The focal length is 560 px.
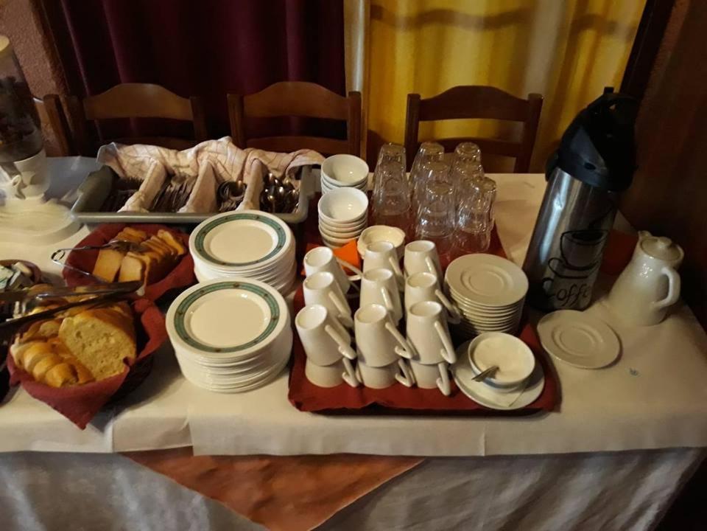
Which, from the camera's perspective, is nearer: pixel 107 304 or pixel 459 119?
pixel 107 304

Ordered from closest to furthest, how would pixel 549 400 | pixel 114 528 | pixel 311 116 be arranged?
pixel 549 400 → pixel 114 528 → pixel 311 116

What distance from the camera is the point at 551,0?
1.41 metres

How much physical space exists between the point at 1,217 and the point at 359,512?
847mm

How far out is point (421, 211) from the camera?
3.32 feet

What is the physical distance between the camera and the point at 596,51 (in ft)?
5.00

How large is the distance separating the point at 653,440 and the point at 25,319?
0.88 metres

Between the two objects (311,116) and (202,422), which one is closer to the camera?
(202,422)

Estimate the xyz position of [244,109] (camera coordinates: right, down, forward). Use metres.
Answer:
(-0.26, -0.37, 1.33)

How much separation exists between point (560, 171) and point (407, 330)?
321 millimetres

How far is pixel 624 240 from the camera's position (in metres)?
1.01

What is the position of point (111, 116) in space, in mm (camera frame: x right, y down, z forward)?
(-572, -353, 1334)

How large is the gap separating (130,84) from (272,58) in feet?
1.21

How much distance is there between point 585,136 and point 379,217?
403 millimetres

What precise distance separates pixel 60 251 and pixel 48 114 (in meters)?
0.46

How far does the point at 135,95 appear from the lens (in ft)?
4.34

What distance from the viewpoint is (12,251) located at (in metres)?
1.01

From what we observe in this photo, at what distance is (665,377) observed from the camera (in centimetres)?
81

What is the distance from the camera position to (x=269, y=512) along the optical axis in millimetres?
865

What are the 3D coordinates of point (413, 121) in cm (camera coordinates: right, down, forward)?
(14, -34, 133)

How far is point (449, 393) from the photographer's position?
0.76 m

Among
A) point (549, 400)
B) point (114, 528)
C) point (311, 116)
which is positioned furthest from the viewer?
point (311, 116)

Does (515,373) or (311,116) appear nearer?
(515,373)
